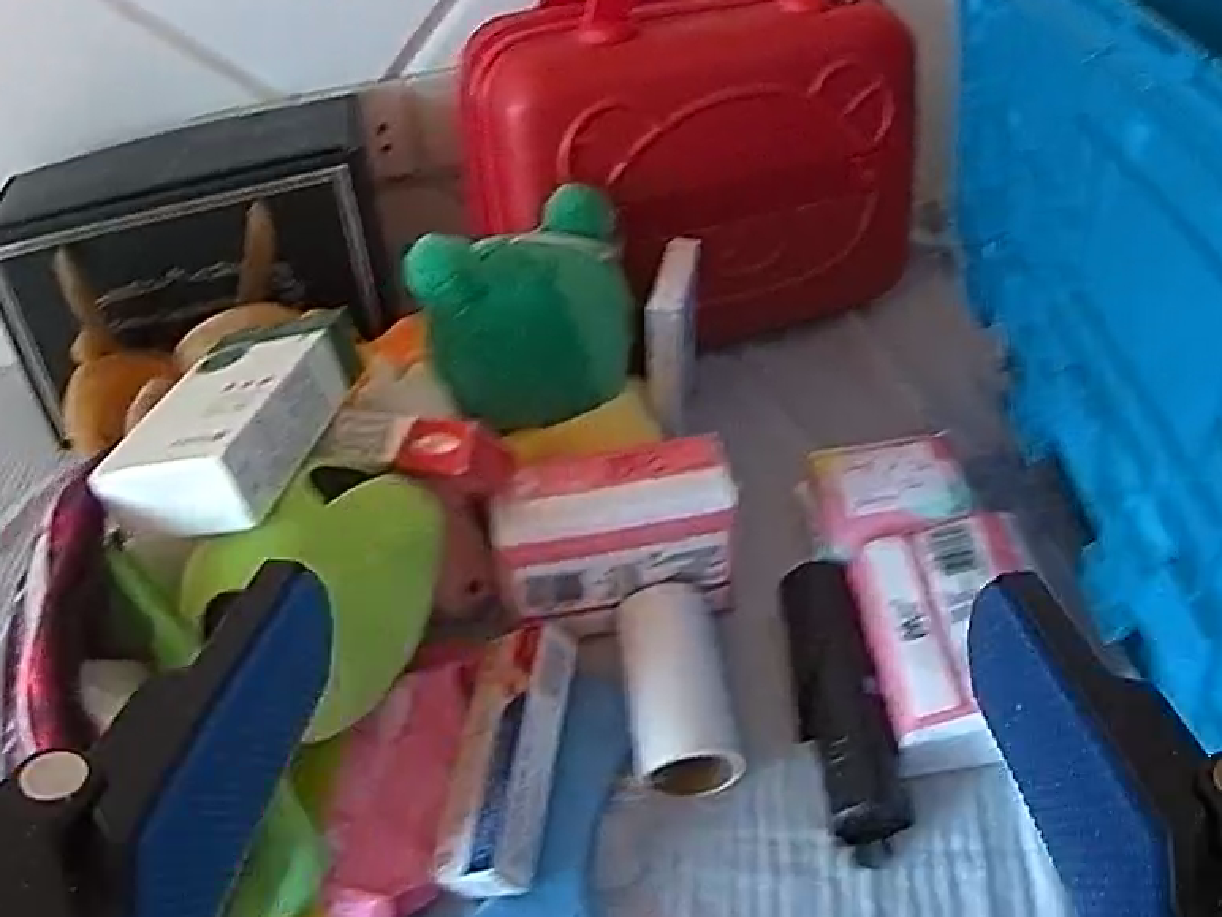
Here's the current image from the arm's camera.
Which vertical line of a 3x3 composition grid lies farther from the white box at (235, 429): right or left? -> right
If the black box at (148, 222) were pushed a little toward the right edge of the frame, would it get farther from the centre? -> no
If you stood in front of the camera, facing it, which way, right or left, would you turn your head to look straight at the white box at (235, 429)? -> right
Which side edge, left or right, would the black box at (148, 222) leave the frame through if it took the shortest horizontal path out? -> left
